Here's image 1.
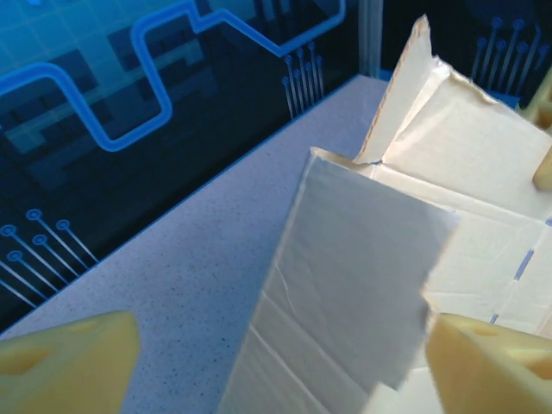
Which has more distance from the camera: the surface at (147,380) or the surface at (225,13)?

surface at (225,13)

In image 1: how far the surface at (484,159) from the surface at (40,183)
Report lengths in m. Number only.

0.537

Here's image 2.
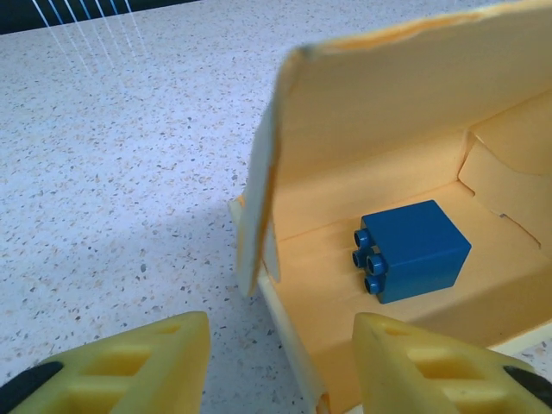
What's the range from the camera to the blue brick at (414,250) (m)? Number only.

0.147

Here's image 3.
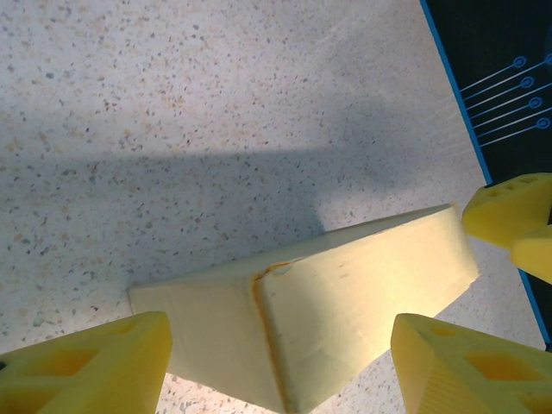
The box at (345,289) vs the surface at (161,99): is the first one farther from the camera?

no

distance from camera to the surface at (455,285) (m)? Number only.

0.165

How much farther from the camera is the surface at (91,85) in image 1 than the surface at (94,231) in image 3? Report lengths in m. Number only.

0.305

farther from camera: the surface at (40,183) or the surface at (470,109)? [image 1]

surface at (40,183)

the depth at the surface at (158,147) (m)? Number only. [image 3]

0.196

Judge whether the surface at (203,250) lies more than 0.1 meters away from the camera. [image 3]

yes

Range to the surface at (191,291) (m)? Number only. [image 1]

0.489

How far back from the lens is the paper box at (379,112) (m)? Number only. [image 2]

0.115

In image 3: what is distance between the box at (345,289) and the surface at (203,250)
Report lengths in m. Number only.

0.106

